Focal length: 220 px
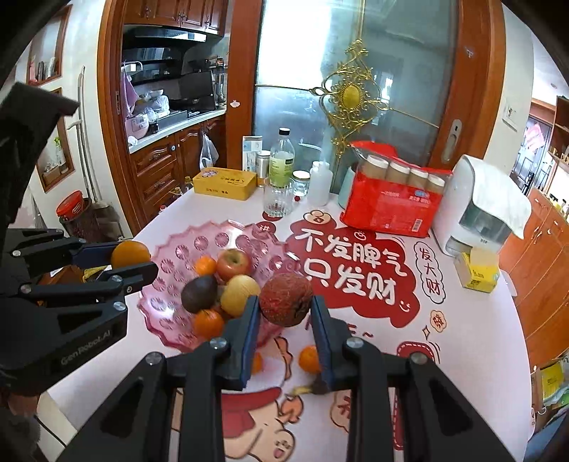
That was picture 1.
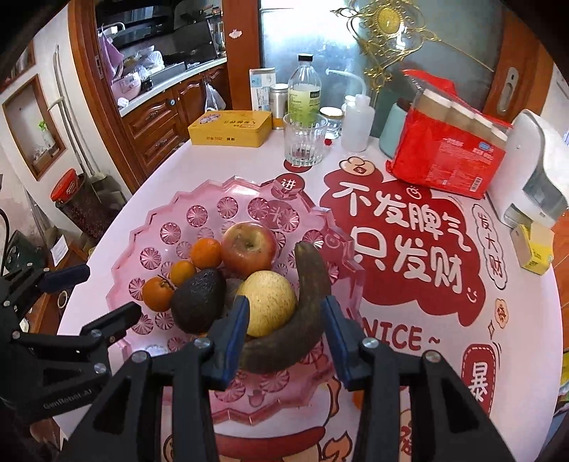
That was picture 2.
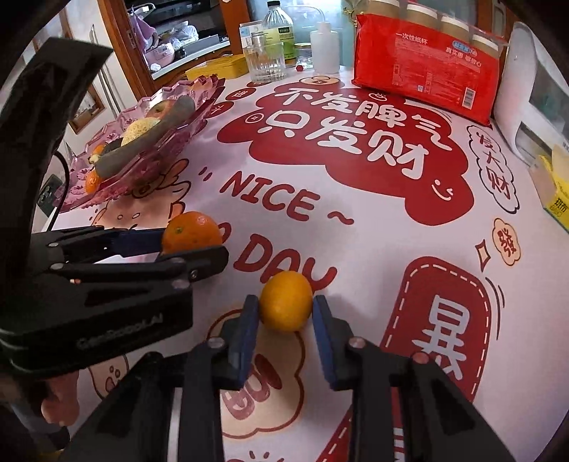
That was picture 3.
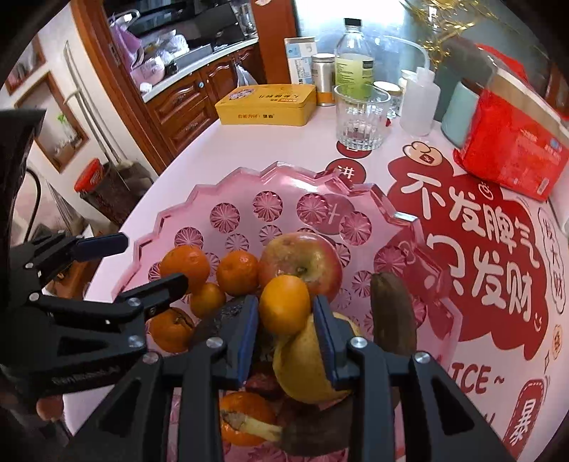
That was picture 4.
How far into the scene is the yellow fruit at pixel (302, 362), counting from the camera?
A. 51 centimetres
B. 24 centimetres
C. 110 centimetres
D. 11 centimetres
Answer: D.
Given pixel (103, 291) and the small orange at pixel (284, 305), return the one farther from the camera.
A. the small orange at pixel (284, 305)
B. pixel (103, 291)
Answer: B.
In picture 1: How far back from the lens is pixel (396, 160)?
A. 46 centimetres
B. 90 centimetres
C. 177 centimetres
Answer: A.
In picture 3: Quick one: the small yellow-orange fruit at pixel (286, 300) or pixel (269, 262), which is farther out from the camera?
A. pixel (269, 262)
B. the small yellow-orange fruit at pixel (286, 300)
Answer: A.
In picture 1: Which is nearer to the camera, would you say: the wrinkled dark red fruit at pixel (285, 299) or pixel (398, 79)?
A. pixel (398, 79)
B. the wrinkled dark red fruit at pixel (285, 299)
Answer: B.
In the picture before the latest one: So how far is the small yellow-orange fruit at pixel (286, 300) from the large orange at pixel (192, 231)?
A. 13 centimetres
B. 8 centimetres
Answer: B.
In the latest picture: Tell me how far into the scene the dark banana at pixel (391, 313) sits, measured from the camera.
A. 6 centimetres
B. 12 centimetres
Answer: B.
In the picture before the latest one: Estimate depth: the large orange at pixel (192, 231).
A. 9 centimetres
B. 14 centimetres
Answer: B.
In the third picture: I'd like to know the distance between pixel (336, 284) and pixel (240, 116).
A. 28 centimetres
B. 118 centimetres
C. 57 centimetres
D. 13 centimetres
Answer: A.
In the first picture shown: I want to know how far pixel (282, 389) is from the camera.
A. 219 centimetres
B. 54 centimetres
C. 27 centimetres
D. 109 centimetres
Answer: C.
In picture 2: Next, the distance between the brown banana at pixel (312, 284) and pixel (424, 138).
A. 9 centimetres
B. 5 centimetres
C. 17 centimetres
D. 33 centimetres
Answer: D.
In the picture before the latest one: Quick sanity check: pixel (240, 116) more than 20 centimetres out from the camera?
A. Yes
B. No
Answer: A.
